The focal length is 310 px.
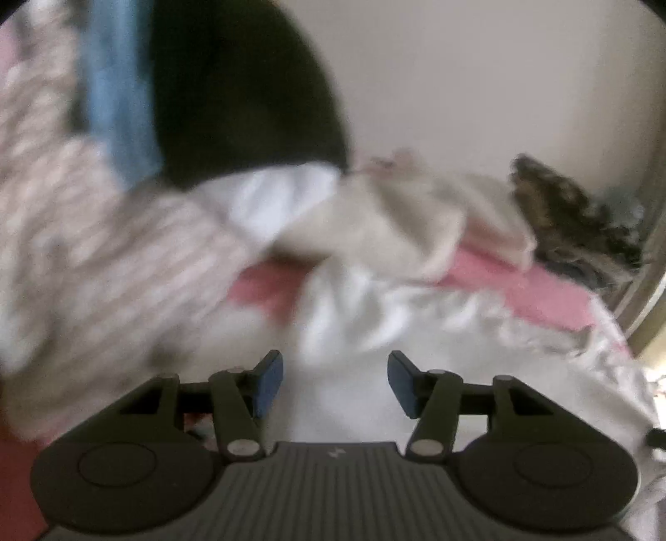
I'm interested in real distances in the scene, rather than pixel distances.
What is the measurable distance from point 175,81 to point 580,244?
541 mm

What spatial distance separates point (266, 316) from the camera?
0.21 metres

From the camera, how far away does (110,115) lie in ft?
0.31

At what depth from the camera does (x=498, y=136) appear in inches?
45.17

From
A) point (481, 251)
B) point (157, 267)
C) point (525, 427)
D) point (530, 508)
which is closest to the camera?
point (530, 508)

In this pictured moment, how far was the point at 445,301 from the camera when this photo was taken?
10.70 inches

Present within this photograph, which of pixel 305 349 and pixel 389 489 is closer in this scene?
pixel 389 489

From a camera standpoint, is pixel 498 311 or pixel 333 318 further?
pixel 498 311

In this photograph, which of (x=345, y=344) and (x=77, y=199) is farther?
(x=345, y=344)

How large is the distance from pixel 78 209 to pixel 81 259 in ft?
0.06

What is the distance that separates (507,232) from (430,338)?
9.59 inches

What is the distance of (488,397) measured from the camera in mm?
85

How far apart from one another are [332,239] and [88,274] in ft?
0.57

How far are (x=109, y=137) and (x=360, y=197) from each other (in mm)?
196

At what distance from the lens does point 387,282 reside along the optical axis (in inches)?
10.61

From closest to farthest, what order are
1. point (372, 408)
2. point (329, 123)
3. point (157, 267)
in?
point (157, 267), point (372, 408), point (329, 123)

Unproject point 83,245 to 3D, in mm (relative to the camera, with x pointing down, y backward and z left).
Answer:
(-14, -90, 95)

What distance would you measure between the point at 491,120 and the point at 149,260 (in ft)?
4.75

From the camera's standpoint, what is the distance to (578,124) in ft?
3.16

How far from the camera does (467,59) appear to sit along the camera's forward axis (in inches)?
38.79

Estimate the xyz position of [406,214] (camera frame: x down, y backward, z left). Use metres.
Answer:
(-0.061, -0.269, -0.064)

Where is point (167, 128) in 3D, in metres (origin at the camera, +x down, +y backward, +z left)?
(-0.069, -0.114, 0.075)

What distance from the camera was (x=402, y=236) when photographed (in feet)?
0.87
